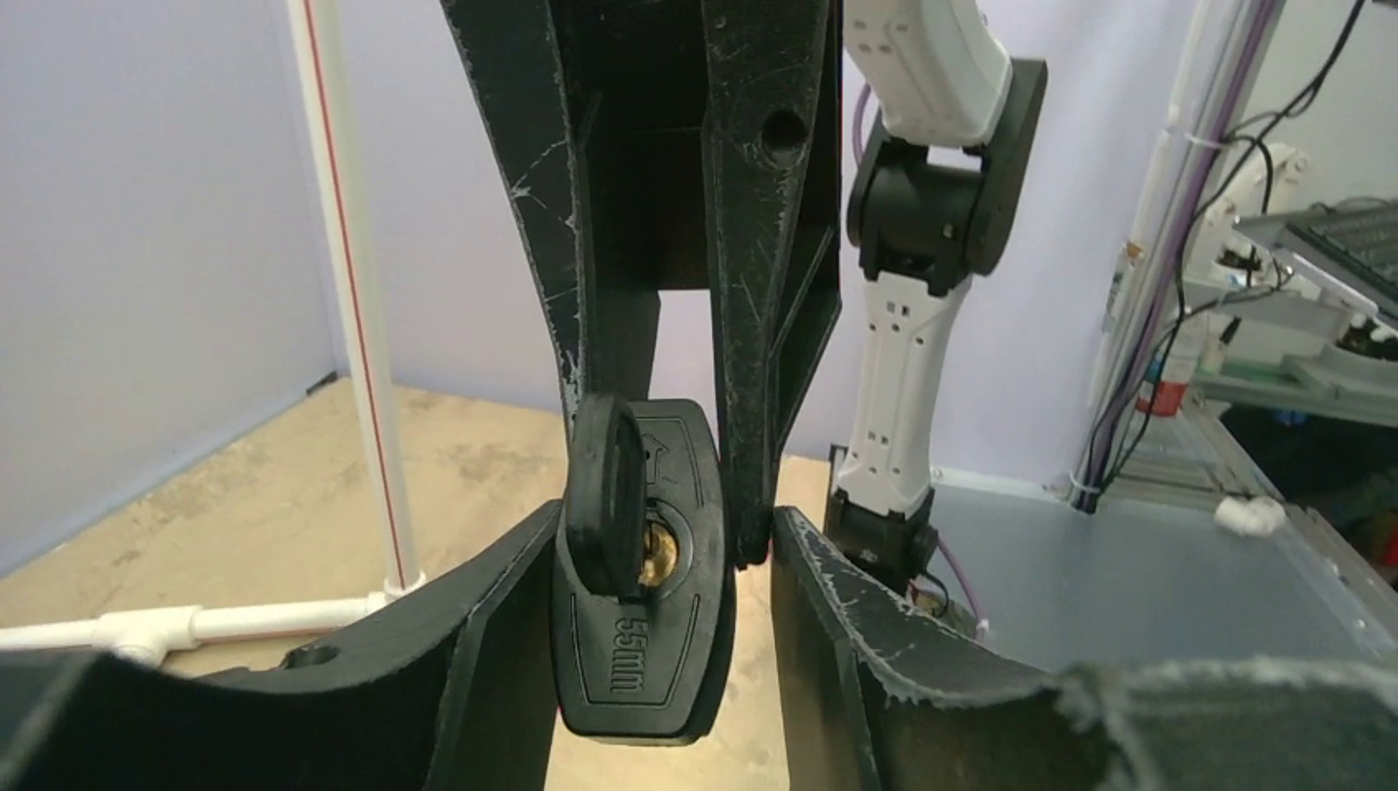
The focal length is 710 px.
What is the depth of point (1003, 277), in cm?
79.9
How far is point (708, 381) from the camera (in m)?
0.92
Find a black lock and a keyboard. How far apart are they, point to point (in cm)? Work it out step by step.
Black lock: pixel (643, 569), depth ≈ 11.4 cm
Keyboard: pixel (1352, 234), depth ≈ 58.5 cm
Offset in the image plane ≈ 57.1 cm
Depth offset = 58.5 − 11.4 = 47.1 cm
Distance = √(offset in the image plane² + depth offset²) = √(57.1² + 47.1²) = 74.0 cm
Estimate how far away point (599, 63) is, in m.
0.14
